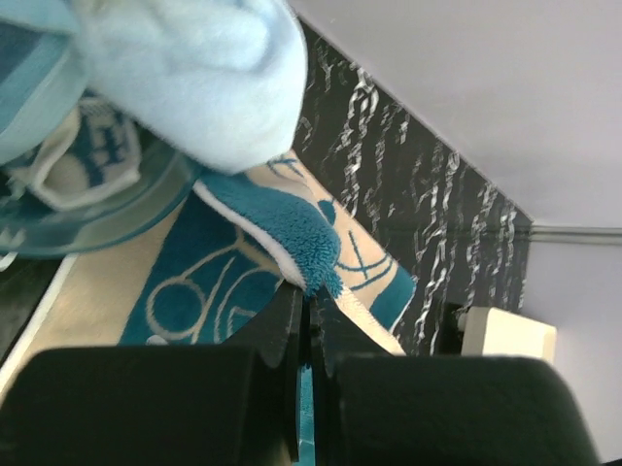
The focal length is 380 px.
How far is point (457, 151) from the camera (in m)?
0.566
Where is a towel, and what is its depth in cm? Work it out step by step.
Location: (208, 73)
Edge pixels: (91, 86), (304, 86)
Size in pixels = 304 - 91 = 213 px
Physical size ≈ 11.5 cm
Distance from the camera = focal length * physical size / size in pixels = 380 * 11.5 / 213 = 20.5 cm
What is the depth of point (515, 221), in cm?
74.2
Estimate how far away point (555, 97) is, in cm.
39.3
